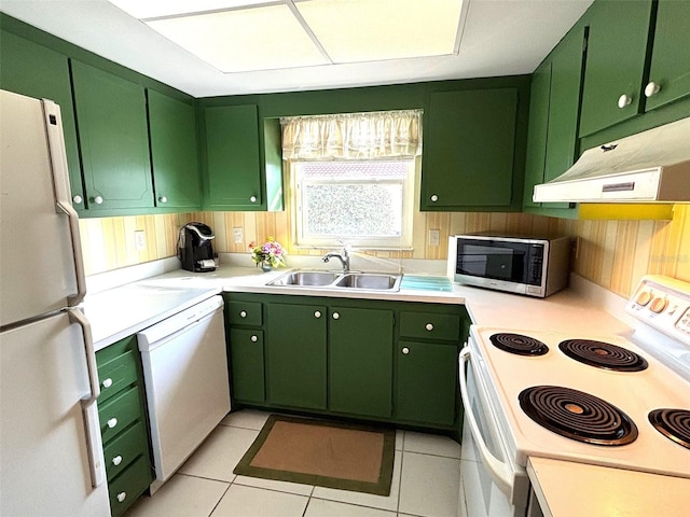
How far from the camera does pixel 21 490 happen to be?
3.36 ft

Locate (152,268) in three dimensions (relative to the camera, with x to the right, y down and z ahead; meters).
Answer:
(-1.30, 0.07, 2.44)

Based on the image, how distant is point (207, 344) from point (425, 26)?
1889 mm

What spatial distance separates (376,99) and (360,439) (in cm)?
204

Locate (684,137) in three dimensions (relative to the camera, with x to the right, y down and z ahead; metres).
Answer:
(0.73, -0.26, 0.78)

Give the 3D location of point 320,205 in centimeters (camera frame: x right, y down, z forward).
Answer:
(-18, -40, 272)

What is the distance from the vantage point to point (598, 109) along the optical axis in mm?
1219

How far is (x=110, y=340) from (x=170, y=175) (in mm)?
1173

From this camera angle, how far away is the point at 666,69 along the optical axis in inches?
34.8

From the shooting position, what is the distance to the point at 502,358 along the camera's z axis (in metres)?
1.13

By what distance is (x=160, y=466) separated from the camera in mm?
1692

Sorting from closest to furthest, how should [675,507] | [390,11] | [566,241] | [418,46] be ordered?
[675,507]
[390,11]
[418,46]
[566,241]

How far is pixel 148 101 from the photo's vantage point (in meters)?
2.03

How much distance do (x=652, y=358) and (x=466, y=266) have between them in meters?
1.03

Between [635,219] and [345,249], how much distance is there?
64.4 inches

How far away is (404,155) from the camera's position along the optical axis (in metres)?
2.43

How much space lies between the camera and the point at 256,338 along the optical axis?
88.3 inches

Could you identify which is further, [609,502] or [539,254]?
[539,254]

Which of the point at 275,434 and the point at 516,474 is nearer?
the point at 516,474

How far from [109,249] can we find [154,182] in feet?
1.59

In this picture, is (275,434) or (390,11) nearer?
(390,11)

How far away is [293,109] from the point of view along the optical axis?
2.32 meters

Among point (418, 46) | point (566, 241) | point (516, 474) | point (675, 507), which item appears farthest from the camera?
point (566, 241)
